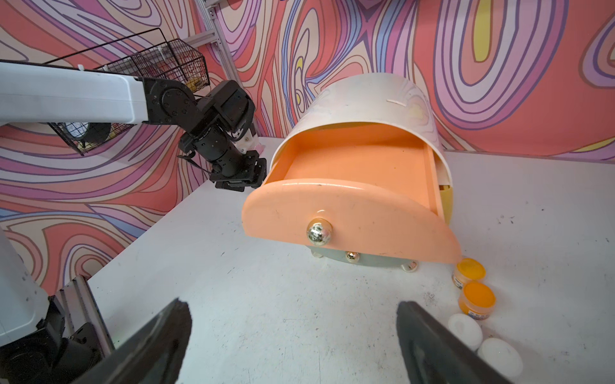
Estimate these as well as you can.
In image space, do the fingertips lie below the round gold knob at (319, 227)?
yes
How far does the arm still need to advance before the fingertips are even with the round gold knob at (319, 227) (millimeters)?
94 mm
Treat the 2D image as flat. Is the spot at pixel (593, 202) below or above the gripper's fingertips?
above
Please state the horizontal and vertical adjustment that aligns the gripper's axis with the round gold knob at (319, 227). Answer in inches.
right by 0.7 in / down by 0.9 in
